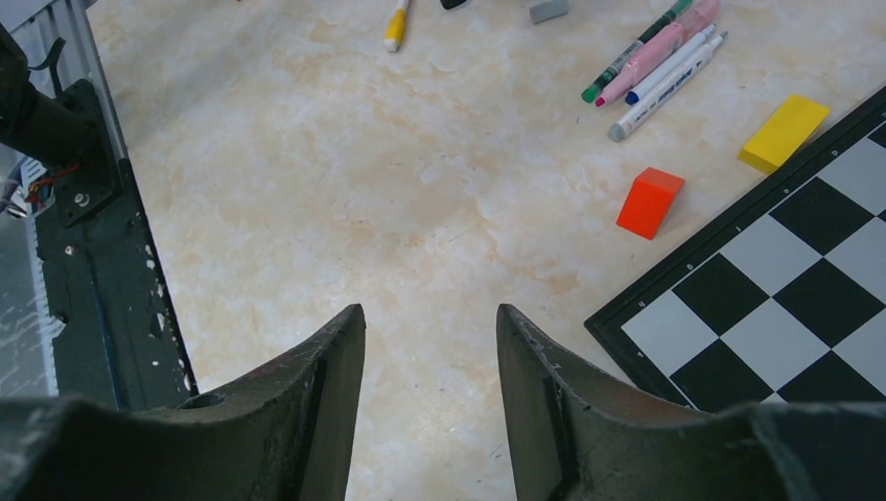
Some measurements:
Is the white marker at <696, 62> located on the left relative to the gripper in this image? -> no
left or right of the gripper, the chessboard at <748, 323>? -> right
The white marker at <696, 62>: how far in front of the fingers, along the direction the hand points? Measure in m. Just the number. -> 0.225
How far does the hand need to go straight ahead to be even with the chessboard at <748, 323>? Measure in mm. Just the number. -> 47
